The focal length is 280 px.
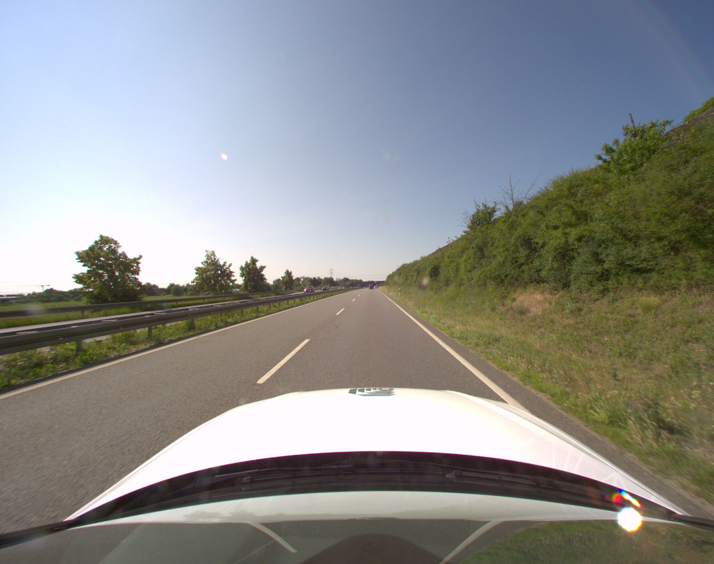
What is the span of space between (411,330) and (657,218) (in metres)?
6.67

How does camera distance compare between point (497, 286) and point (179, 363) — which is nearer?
point (179, 363)

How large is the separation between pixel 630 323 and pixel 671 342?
4.03ft

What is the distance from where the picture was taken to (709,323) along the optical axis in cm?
484

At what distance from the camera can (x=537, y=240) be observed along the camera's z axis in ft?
36.9

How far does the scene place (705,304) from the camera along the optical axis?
5.22 meters

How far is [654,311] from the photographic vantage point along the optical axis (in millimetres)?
5960

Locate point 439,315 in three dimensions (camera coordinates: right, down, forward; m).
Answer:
(3.26, 1.31, 10.74)

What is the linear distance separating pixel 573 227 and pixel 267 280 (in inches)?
2057

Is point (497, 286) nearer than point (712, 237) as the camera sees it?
No

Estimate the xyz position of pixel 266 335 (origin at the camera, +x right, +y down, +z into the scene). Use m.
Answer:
(-2.79, 1.64, 8.69)

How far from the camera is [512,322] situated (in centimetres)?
969

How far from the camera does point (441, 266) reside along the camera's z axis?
26161mm

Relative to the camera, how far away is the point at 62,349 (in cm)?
647

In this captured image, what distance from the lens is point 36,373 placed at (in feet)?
18.0

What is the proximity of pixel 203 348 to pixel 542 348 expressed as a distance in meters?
8.15

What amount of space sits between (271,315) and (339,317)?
4258mm

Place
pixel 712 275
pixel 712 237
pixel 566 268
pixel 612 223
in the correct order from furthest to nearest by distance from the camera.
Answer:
1. pixel 566 268
2. pixel 612 223
3. pixel 712 237
4. pixel 712 275

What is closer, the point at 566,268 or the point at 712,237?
the point at 712,237

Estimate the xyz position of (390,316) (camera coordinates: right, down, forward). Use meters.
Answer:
(1.61, 1.61, 12.95)

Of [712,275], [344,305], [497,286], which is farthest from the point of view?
[344,305]

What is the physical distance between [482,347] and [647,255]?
5.44 meters

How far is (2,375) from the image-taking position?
18.1 ft
